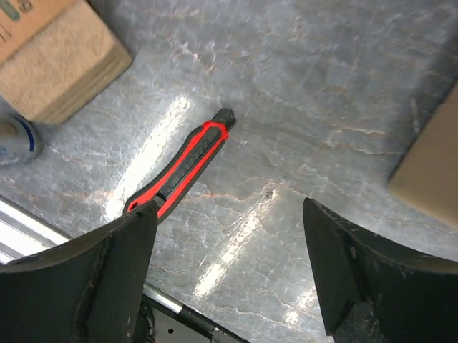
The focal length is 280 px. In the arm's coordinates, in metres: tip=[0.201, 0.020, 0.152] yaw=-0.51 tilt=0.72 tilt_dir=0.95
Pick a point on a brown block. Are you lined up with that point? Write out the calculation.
Brown block: pixel (57, 57)
Where the gripper would land if lowered straight down: (217, 170)
Error right in the picture ≈ -0.125 m
Error up in the picture ≈ 0.099 m
Picture right, in the arm's axes = (cos(yaw), sin(yaw)) = (cos(-0.51), sin(-0.51)) = (0.873, -0.488)
Picture up, in the arm's axes = (-sin(yaw), cos(yaw)) = (0.488, 0.873)
Move = error right × picture right + error up × picture up = -0.125 × (0.873, -0.488) + 0.099 × (0.488, 0.873) = (-0.061, 0.147) m
New position = tip + move = (0.201, 0.020) + (-0.061, 0.147) = (0.140, 0.167) m
Length of the move = √((-0.061)² + 0.147²) = 0.159 m
Lined up (within 0.02 m)? 0.159 ≥ 0.02, so no
